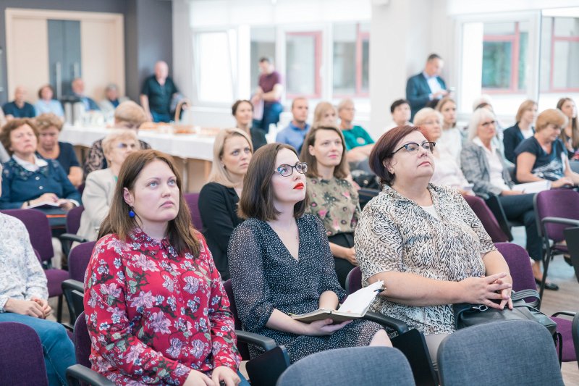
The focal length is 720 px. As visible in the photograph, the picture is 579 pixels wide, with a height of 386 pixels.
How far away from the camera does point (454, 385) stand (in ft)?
6.19

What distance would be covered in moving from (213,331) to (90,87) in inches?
441

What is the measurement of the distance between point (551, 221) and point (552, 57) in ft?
16.1

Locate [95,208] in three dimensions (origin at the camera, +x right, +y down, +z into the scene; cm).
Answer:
(-114, 9, 422)

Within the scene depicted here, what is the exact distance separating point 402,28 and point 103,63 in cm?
623

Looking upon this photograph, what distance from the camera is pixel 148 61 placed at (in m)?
12.8

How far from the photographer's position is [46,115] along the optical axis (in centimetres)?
582

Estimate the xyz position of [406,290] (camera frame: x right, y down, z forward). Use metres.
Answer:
(0.43, 0.35, 2.63)

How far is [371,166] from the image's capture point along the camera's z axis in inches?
117

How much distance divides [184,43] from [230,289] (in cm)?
1081

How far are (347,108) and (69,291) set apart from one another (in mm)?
4261

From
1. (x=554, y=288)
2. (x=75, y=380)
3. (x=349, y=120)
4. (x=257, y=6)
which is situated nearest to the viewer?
(x=75, y=380)

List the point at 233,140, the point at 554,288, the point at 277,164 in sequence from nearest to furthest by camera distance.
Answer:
the point at 277,164 → the point at 233,140 → the point at 554,288

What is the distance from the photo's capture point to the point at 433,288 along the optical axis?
263 centimetres

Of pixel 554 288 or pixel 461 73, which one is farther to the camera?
pixel 461 73

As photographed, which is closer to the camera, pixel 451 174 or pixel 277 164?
pixel 277 164

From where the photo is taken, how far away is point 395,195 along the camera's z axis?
284 cm

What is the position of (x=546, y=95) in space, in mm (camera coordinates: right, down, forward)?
(3084, -1174, 8672)

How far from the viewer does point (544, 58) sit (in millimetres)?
8633

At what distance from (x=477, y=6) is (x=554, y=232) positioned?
4.86m

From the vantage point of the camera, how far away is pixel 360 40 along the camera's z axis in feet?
34.4

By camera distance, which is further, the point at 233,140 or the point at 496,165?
the point at 496,165

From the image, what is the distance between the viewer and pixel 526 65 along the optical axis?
343 inches
